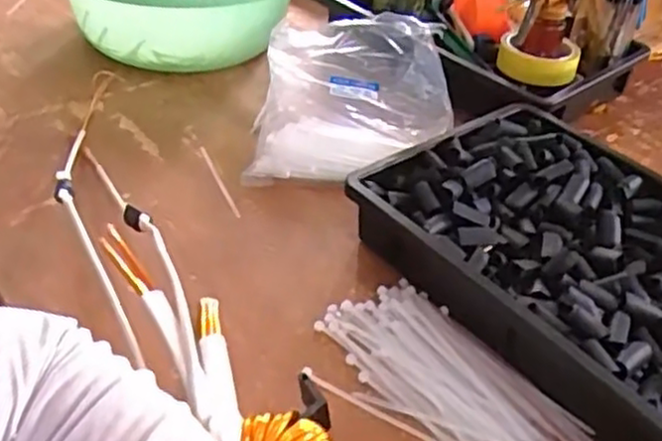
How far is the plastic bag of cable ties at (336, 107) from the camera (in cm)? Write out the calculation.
Edge pixels: (254, 122), (453, 122)
True span ~ 20.8 cm
Span in the image = 453 - 254 = 199 px
Focal length ~ 720 px
Depth = focal length * true span / span in the image = 720 * 20.8 / 199 = 75.3 cm
